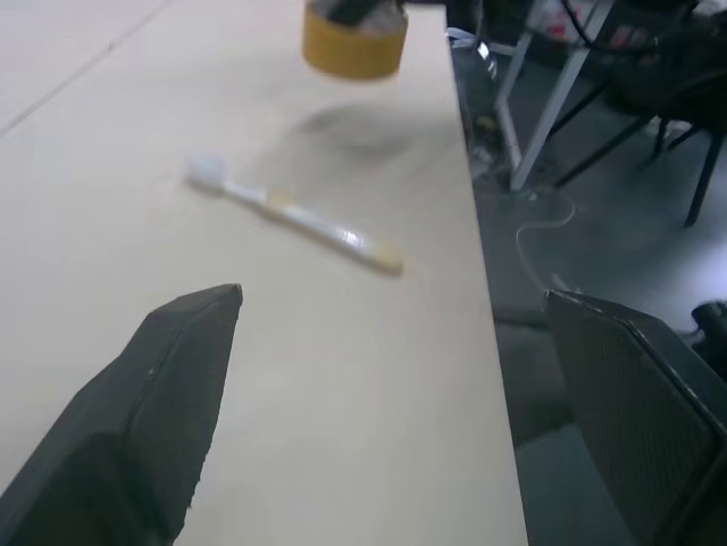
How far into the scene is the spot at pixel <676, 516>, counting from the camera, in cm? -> 6.2 cm.
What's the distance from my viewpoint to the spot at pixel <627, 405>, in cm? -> 7.1 cm.
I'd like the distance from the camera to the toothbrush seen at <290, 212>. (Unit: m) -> 0.328 m.
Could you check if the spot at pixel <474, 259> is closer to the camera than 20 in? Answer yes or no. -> Yes.
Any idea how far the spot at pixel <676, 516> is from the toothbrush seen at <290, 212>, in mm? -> 294 mm.
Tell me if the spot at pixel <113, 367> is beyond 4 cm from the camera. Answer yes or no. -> Yes.
